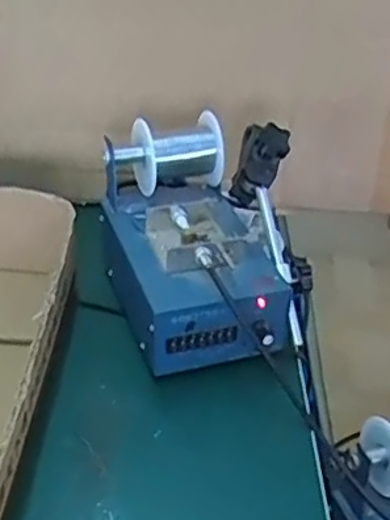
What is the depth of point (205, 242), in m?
0.57
